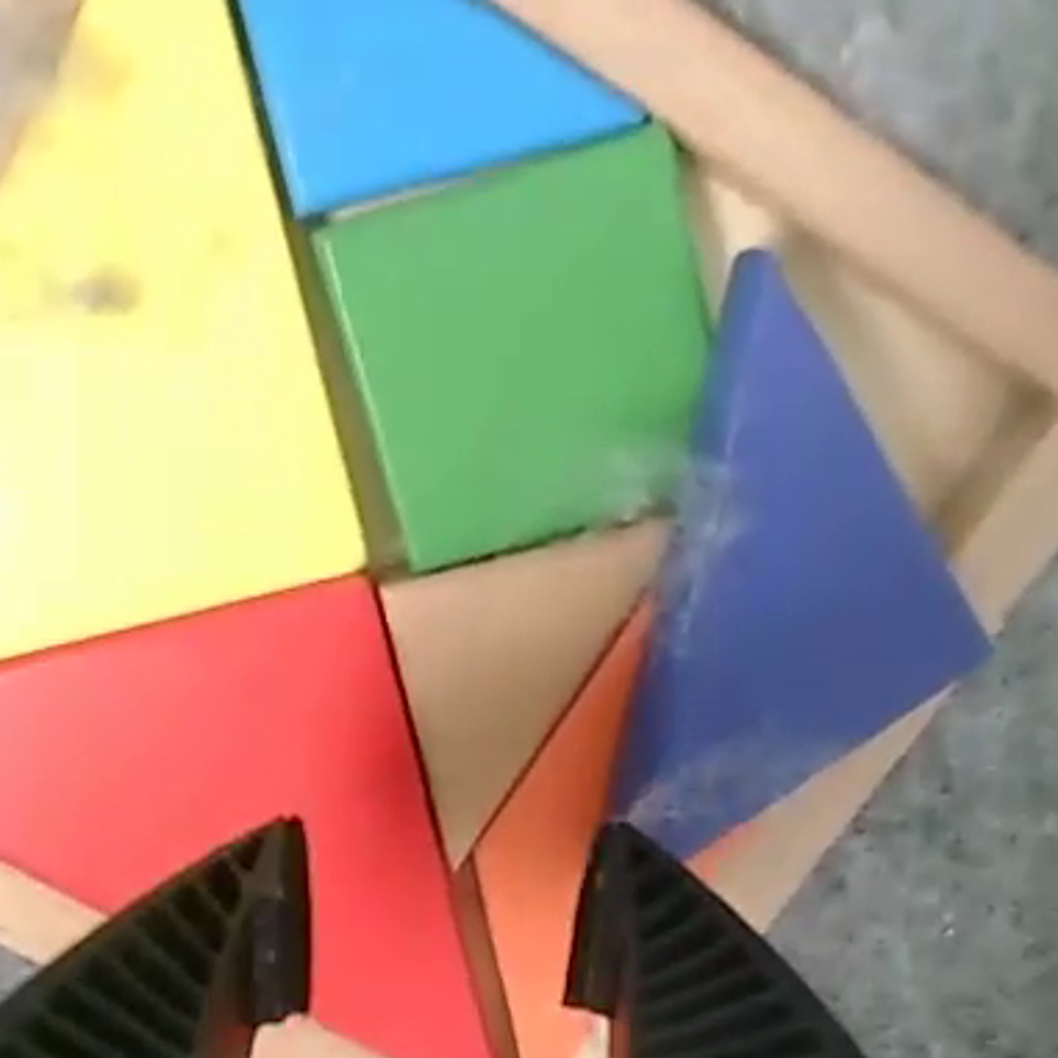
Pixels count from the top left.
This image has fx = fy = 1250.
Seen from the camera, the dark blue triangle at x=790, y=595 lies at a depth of 12.6 cm.
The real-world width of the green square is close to 3.4 cm.
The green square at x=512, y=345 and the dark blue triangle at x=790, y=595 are 3.7 cm apart.
